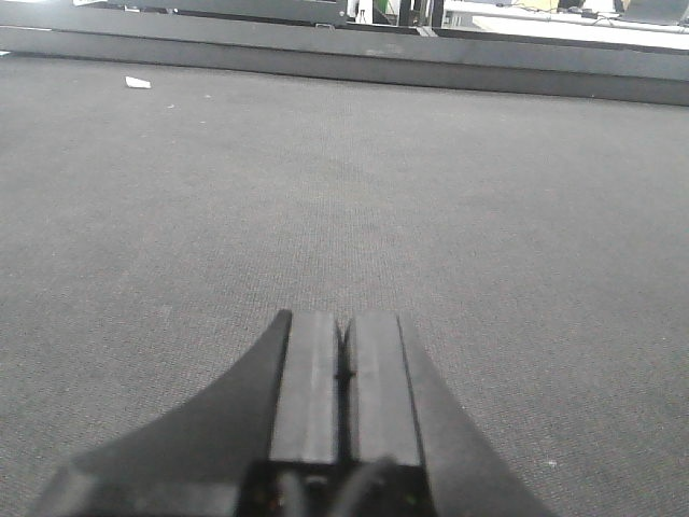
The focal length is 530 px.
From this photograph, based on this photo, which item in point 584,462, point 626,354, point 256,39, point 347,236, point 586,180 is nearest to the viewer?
point 584,462

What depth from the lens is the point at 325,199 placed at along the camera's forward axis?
48.4cm

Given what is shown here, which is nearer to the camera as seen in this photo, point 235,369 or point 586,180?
point 235,369

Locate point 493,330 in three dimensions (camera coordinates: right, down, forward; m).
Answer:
(0.100, 0.059, 0.330)

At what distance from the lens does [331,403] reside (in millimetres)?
85

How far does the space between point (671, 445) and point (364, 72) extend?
836 millimetres

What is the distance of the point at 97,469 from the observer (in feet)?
0.198

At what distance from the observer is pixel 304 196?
0.488 metres

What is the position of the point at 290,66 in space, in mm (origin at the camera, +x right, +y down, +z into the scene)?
(-78, -312, 983)

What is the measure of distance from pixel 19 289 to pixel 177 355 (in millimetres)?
125

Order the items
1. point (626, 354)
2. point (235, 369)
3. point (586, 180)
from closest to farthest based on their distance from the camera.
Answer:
point (235, 369)
point (626, 354)
point (586, 180)

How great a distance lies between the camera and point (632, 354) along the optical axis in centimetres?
31.8

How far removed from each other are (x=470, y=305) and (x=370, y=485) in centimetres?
30.2

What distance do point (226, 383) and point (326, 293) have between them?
26.3cm

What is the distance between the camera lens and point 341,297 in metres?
0.346

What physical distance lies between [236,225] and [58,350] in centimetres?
17.2

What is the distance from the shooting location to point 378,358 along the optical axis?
9.8 centimetres

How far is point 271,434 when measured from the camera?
0.075m

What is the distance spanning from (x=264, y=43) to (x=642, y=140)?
0.628m

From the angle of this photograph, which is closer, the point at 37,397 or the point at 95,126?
the point at 37,397

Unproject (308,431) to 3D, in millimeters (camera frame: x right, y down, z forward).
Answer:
(-3, 29, 78)

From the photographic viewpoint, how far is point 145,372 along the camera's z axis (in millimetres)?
273
